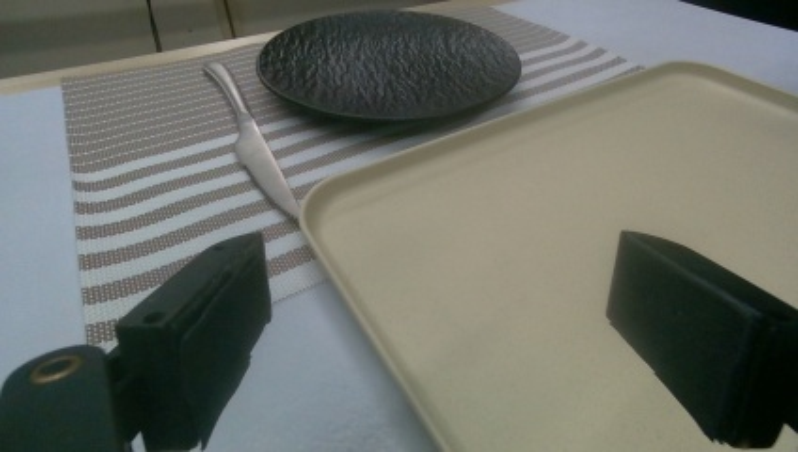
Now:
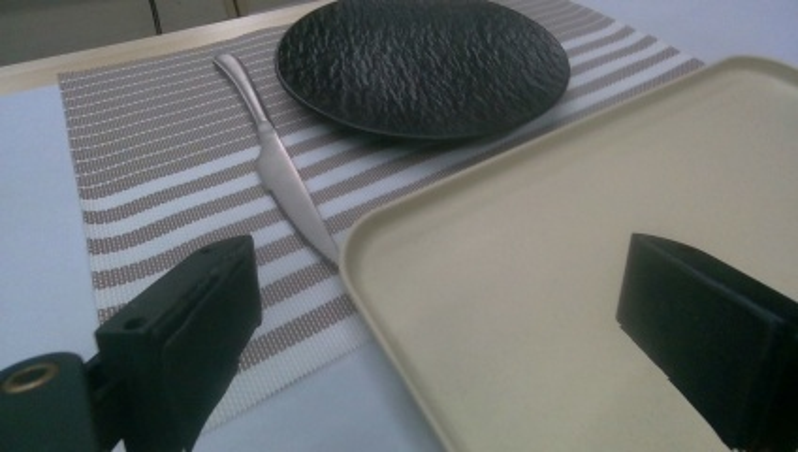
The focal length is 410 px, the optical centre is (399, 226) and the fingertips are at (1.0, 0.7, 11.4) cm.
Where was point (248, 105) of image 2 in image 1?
[231, 101]
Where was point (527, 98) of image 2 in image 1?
[482, 92]
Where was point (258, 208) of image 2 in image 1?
[233, 180]
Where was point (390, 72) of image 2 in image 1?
[361, 75]
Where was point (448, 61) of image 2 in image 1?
[415, 66]
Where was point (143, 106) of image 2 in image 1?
[136, 103]
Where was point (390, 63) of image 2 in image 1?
[362, 68]
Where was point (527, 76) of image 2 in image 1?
[484, 76]
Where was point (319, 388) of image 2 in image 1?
[274, 319]
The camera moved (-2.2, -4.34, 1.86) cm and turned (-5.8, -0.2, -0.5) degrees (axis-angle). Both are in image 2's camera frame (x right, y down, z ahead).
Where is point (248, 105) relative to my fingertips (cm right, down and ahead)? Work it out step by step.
Match in image 1: (231, 101)
Lens distortion: small
With the camera's turn undone = (231, 101) rotated by (5.8, 0.2, 0.5) degrees = (228, 53)
Disparity in y = 53 - 105 = -52 px
Pixels from centre = 53 - 226 = -173 px
Depth = (focal length * move down - pixels from centre * move ahead) / disparity = (410 * (-4.34) - (-173) * 1.86) / (-52) = (-1779.4 - (-321.78)) / (-52) = -1457.62 / (-52) = 28.0 cm
Right of the camera = (x - centre x) * depth / focal length = (248 - 399) * 28.0 / 410 = -10.3 cm
Down from the camera = (y - centre y) * depth / focal length = (105 - 226) * 28.0 / 410 = -8.3 cm
From the fingertips = (right, down, depth) - fingertips = (-10.3, -8.3, 28.0) - (1.0, 0.7, 11.4) = (-11.3, -9.0, 16.6) cm
Would the fingertips close on that exact spot? no
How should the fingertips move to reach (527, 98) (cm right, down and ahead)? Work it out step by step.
Match in image 1: (482, 92)
Lens distortion: small
With the camera's turn undone = (482, 92) rotated by (5.8, 0.2, 0.5) degrees = (488, 45)
Disparity in y = 45 - 98 = -53 px
Pixels from centre = 45 - 226 = -181 px
Depth = (focal length * move down - pixels from centre * move ahead) / disparity = (410 * (-4.34) - (-181) * 1.86) / (-53) = (-1779.4 - (-336.66)) / (-53) = -1442.74 / (-53) = 27.2 cm
Right of the camera = (x - centre x) * depth / focal length = (527 - 399) * 27.2 / 410 = 8.5 cm
Down from the camera = (y - centre y) * depth / focal length = (98 - 226) * 27.2 / 410 = -8.5 cm
From the fingertips = (right, down, depth) - fingertips = (8.5, -8.5, 27.2) - (1.0, 0.7, 11.4) = (7.5, -9.2, 15.8) cm
Would the fingertips close on that exact spot? no
